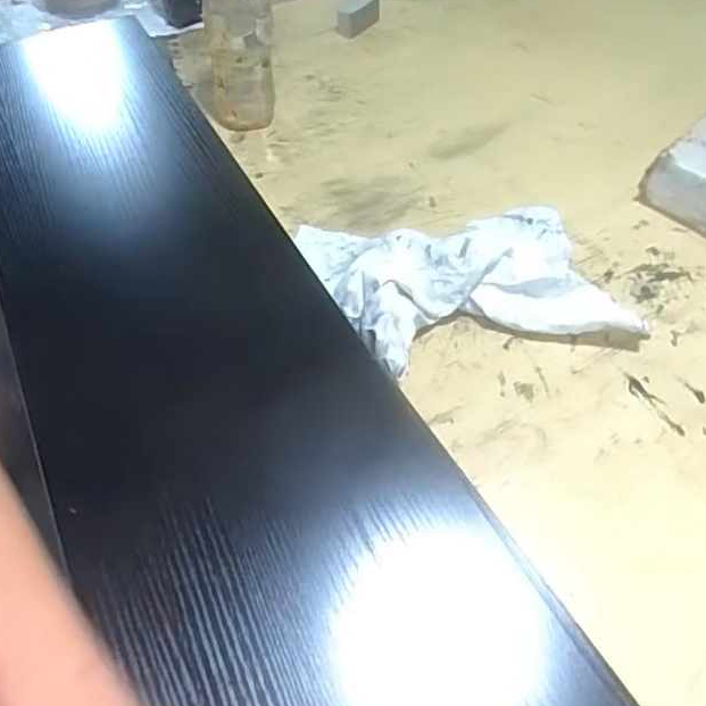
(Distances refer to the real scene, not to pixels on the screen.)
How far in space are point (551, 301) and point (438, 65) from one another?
460 mm

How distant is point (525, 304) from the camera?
567 millimetres

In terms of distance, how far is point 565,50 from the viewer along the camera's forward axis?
0.836 metres

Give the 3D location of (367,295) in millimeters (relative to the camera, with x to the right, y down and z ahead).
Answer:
(13, -49, 526)

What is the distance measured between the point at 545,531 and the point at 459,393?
12.6 centimetres

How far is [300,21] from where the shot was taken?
37.10 inches

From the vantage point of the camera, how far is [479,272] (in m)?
0.559

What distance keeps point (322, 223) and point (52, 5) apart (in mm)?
754

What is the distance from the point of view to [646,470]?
0.498 metres

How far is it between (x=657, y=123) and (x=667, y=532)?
1.743 ft

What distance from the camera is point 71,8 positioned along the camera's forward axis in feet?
3.409

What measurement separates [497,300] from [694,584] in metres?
0.260

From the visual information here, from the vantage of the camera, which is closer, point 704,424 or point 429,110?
point 704,424

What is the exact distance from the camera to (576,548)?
46.4 centimetres

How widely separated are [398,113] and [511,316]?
1.150ft

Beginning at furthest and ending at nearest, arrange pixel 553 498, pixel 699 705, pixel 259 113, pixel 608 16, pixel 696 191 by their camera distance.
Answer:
1. pixel 608 16
2. pixel 259 113
3. pixel 696 191
4. pixel 553 498
5. pixel 699 705

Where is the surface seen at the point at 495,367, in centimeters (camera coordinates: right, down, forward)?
(12.3, 1.1, 55.6)

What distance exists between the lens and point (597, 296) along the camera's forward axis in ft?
1.792

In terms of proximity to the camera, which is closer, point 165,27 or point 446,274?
point 446,274

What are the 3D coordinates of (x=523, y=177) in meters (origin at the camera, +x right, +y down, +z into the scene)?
(0.189, -0.195, 0.704)

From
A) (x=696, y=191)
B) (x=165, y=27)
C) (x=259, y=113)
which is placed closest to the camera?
(x=696, y=191)

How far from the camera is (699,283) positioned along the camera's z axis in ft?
2.011

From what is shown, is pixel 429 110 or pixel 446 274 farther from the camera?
pixel 429 110
